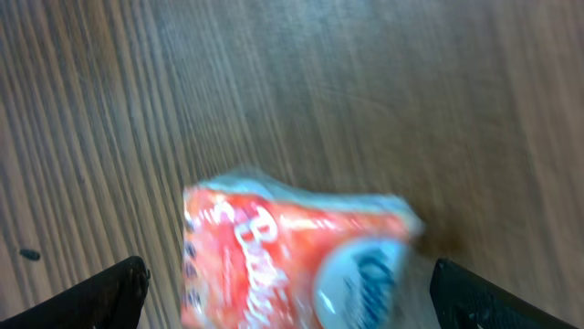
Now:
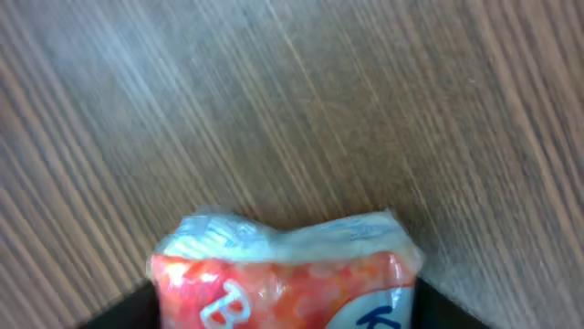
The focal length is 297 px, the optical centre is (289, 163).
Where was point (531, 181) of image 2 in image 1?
[533, 202]
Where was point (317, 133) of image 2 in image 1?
[358, 127]
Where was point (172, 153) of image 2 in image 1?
[235, 120]
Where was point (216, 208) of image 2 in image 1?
[259, 174]
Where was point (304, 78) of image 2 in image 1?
[357, 80]
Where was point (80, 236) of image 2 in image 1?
[138, 176]
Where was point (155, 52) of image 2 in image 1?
[243, 38]
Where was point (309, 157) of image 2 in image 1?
[348, 145]
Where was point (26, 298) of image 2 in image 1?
[77, 221]
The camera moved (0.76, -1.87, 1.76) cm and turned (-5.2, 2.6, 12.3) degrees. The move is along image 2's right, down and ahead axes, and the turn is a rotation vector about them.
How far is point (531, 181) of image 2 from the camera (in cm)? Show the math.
Match in image 1: (533, 202)
Lens distortion: small
Without the rotation = (533, 202) rotated by (5.2, -2.6, -12.3) degrees = (511, 125)
Parallax in y = 125 - 181 = -56 px
Pixels from centre = 125 - 163 = -38 px
Depth = (focal length * move down - pixels from centre * move ahead) / parallax = (297 * (-1.87) - (-38) * 1.76) / (-56) = (-555.39 - (-66.88)) / (-56) = -488.51 / (-56) = 8.7 cm
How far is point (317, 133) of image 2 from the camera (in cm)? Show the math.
Match in image 1: (358, 127)
Lens distortion: small
Without the rotation = (358, 127) rotated by (5.2, -2.6, -12.3) degrees = (333, 87)
Parallax in y = 87 - 133 = -46 px
Pixels from centre = 87 - 163 = -76 px
Depth = (focal length * move down - pixels from centre * move ahead) / parallax = (297 * (-1.87) - (-76) * 1.76) / (-46) = (-555.39 - (-133.76)) / (-46) = -421.63 / (-46) = 9.2 cm
